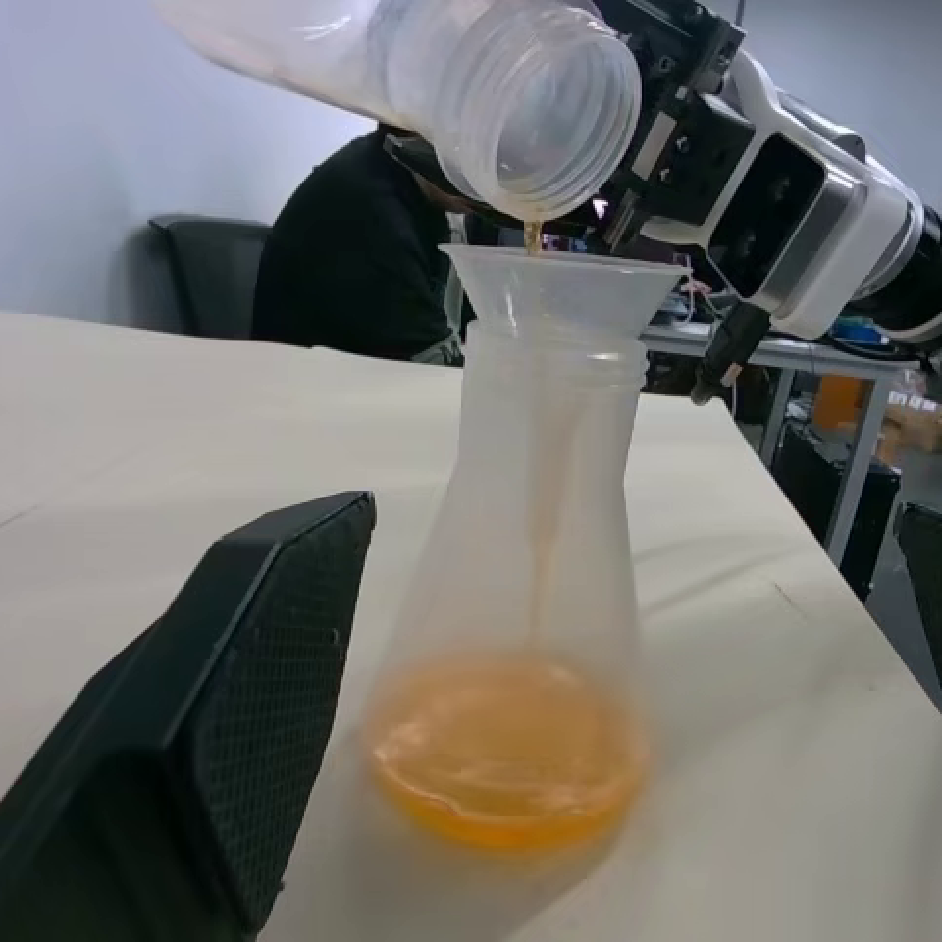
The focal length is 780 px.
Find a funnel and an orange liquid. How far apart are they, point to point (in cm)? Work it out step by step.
Funnel: at (550, 293), depth ~ 16.1 cm
Orange liquid: at (550, 784), depth ~ 21.5 cm
Gap across the image ~ 12.4 cm
Depth gap = 21.5 - 16.1 = 5.4 cm
Distance = sqrt(gap across the image**2 + depth gap**2) = sqrt(12.4**2 + 5.4**2) = 13.5 cm
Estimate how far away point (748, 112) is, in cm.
24.1
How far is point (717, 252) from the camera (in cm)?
26.3
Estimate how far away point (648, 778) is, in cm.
25.1
